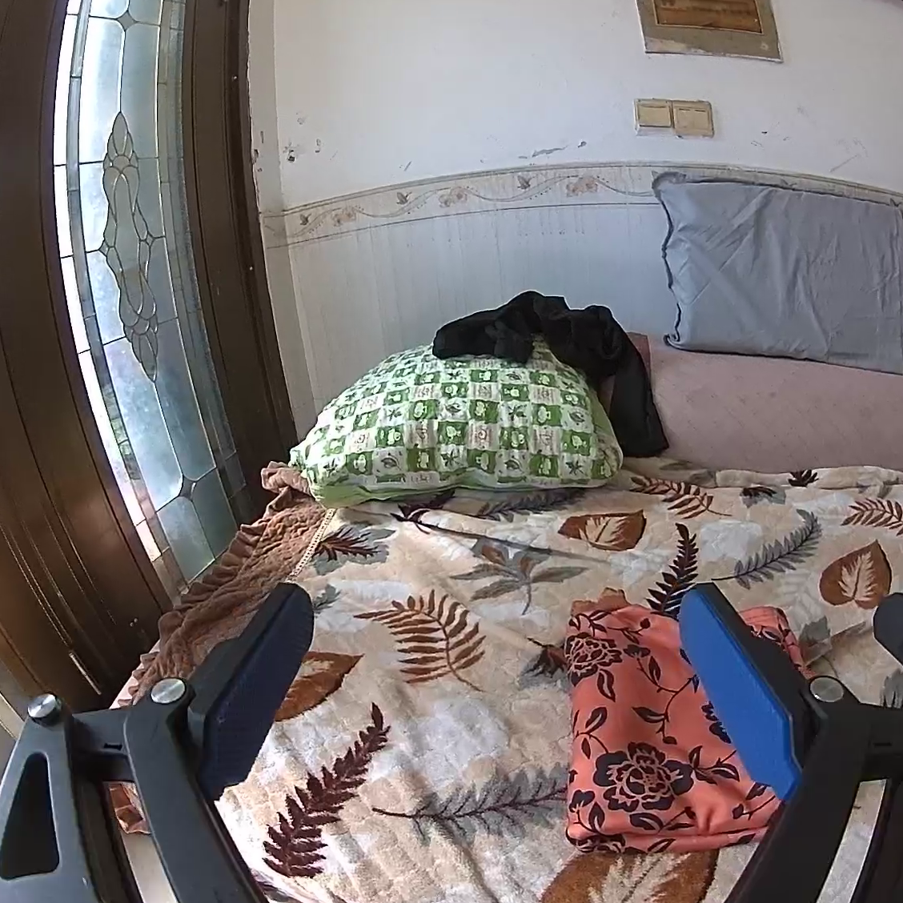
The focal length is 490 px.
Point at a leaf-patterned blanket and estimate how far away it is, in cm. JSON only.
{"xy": [403, 792], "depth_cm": 34.4}
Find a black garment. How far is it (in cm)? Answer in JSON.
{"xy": [590, 341], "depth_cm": 85.2}
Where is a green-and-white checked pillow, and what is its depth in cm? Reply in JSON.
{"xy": [421, 424], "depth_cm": 74.5}
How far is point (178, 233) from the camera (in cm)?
84.7
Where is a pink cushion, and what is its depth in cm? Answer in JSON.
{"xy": [728, 410], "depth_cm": 80.4}
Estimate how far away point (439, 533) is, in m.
0.721
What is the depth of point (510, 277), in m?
1.080
